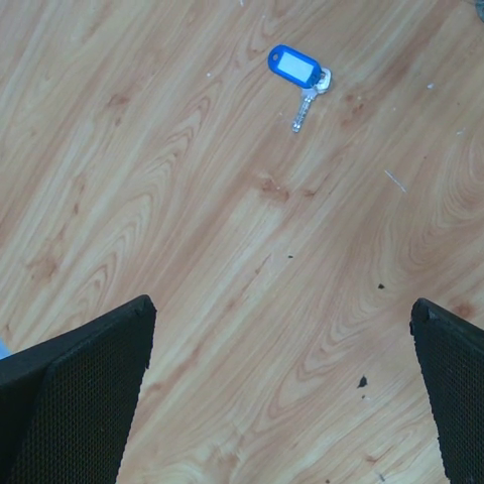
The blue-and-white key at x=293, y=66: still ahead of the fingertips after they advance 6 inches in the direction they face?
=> yes
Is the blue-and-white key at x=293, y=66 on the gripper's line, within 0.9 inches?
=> no
